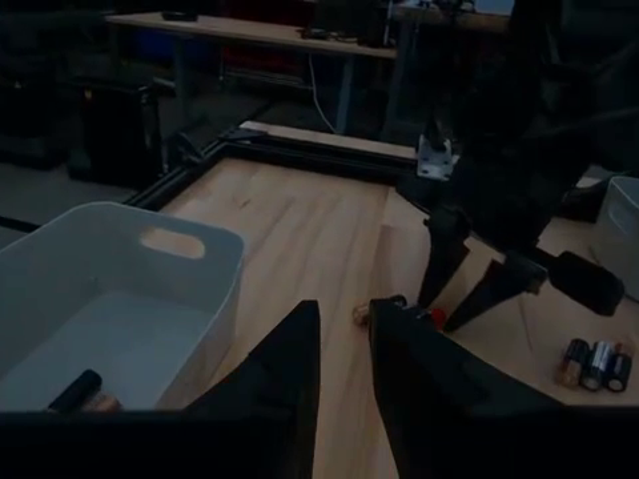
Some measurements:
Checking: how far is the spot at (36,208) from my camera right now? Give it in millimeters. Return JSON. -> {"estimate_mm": 2062}
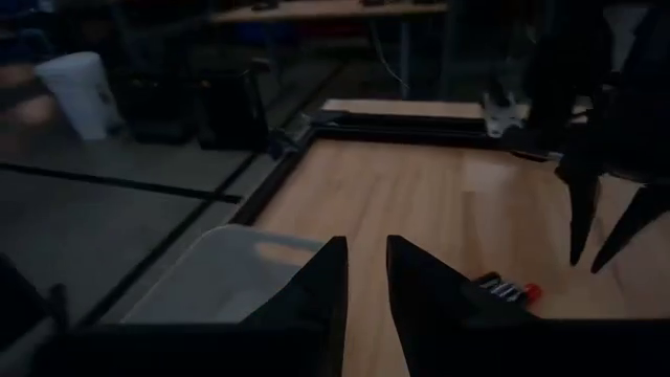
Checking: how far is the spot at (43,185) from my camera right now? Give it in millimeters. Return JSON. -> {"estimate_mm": 2266}
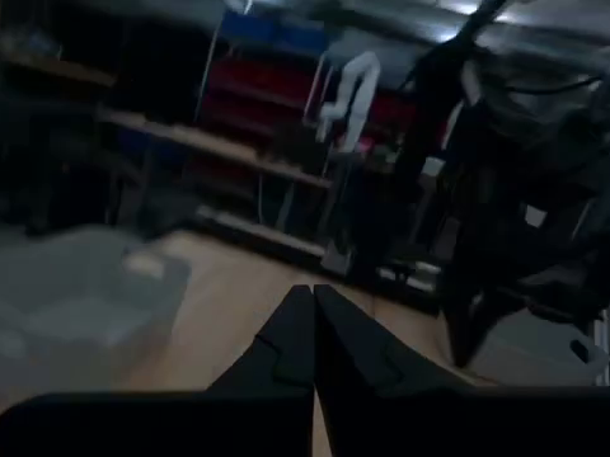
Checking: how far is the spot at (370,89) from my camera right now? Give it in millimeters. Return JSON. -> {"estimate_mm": 2520}
